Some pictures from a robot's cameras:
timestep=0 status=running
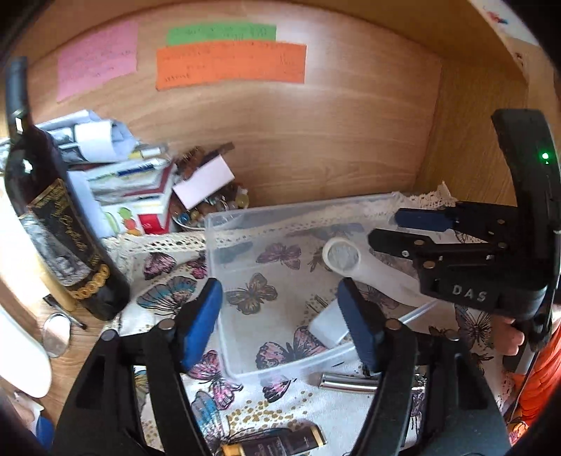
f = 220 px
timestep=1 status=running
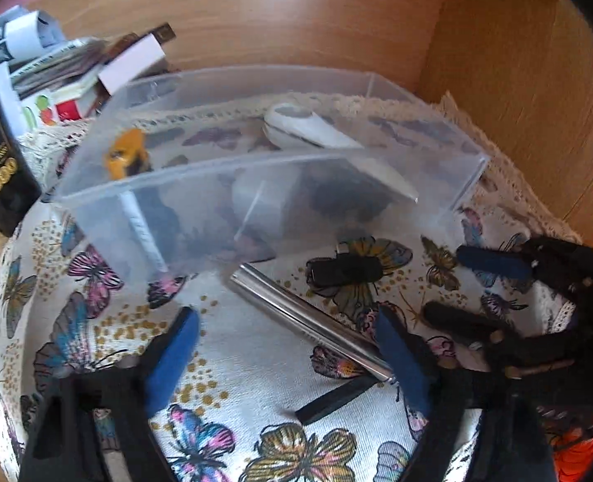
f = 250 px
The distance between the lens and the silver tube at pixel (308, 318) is 130mm.
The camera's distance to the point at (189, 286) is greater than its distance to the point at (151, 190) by 50mm.
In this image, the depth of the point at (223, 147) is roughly 215mm.
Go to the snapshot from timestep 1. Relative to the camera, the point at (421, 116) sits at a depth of 187mm.
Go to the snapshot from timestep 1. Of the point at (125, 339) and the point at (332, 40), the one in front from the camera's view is the point at (125, 339).
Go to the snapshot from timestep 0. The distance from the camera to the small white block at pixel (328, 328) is 165mm.
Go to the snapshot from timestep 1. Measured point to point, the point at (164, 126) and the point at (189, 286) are 182mm apart.
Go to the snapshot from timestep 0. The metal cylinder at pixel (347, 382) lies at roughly 142mm from the camera.
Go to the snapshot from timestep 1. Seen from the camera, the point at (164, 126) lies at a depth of 215mm.
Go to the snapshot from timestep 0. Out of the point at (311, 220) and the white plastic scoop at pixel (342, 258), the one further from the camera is the point at (311, 220).
